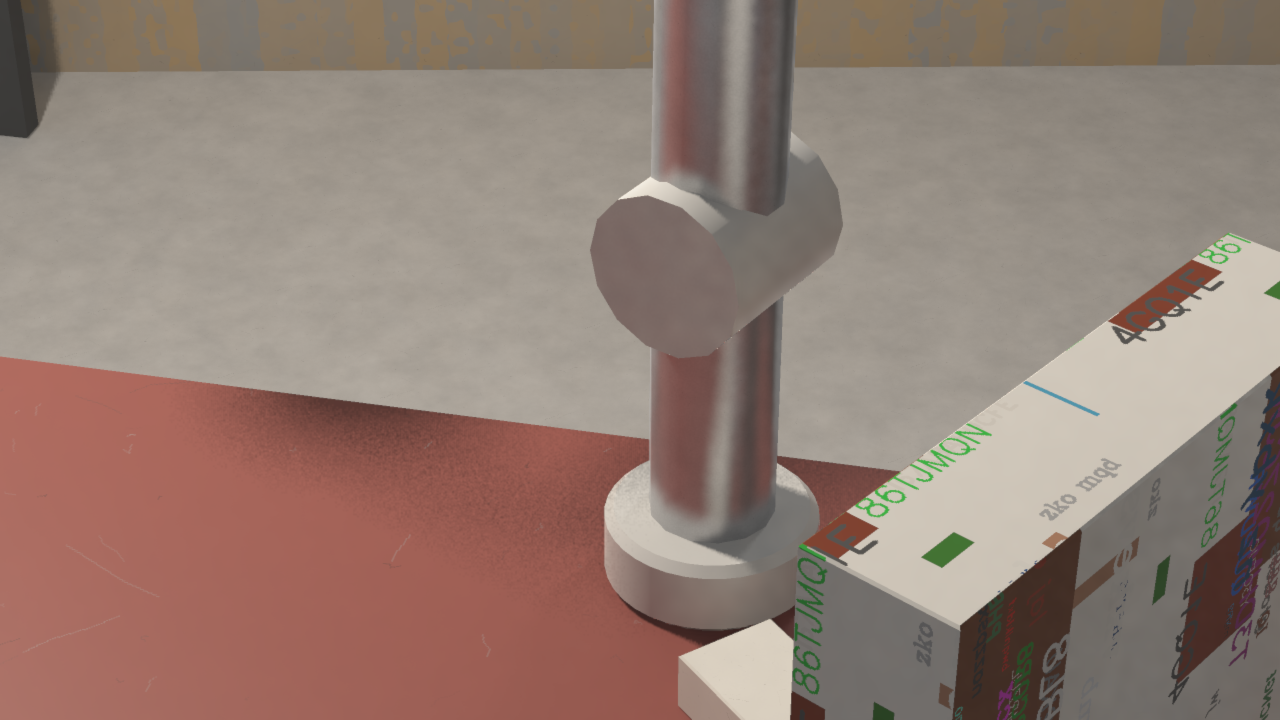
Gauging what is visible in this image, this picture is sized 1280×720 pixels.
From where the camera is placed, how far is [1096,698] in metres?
0.69

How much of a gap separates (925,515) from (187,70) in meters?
3.05

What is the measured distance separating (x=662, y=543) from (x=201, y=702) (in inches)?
7.96

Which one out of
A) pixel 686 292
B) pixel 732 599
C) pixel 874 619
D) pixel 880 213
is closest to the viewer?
pixel 874 619

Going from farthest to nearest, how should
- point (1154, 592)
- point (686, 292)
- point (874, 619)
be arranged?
1. point (686, 292)
2. point (1154, 592)
3. point (874, 619)

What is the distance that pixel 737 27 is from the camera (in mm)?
939

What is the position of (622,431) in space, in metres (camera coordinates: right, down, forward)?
(-0.020, 0.080, 2.844)

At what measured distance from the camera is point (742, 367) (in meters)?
1.02

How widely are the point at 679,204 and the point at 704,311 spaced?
0.04 meters

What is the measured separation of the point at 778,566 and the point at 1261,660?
0.31 meters

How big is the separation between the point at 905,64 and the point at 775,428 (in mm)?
2592

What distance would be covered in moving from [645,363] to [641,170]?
46.2cm

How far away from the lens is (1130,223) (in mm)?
3232

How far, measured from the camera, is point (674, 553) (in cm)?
106.6

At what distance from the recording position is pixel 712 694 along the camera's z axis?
100.6 centimetres

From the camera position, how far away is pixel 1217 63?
3603 mm

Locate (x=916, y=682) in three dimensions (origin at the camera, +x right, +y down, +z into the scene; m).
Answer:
(0.069, 0.080, 0.631)

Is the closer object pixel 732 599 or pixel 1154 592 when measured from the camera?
pixel 1154 592

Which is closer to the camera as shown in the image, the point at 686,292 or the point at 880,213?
the point at 686,292

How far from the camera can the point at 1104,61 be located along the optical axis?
3.60 meters

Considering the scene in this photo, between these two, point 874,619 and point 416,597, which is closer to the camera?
point 874,619

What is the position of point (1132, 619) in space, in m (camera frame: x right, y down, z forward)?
(0.135, 0.071, 0.693)

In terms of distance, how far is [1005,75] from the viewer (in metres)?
3.58
